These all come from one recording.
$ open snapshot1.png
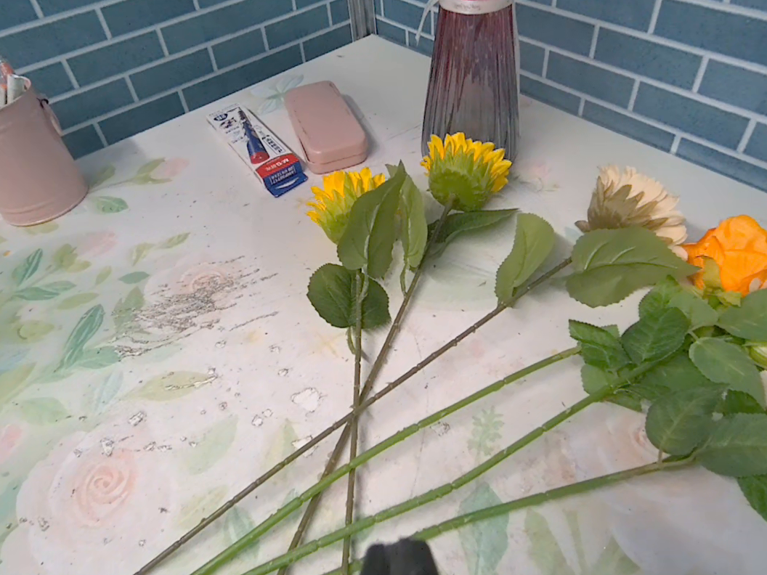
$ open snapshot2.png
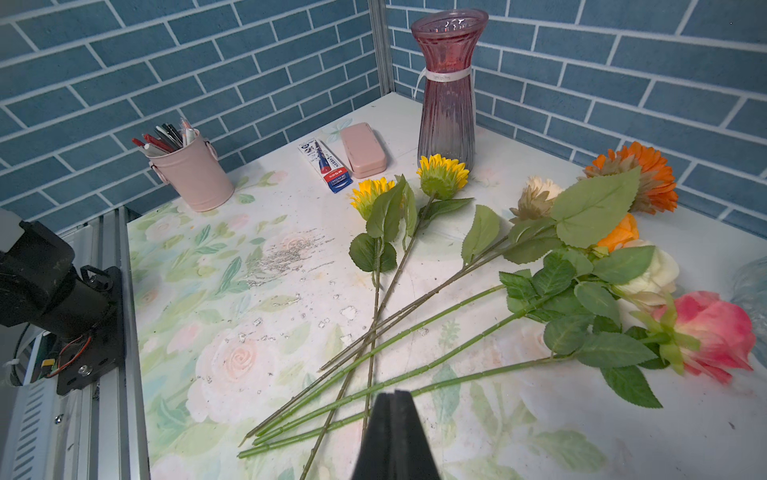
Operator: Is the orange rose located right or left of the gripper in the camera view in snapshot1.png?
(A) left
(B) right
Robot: B
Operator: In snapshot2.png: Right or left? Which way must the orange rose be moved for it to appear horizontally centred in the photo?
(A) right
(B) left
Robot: B
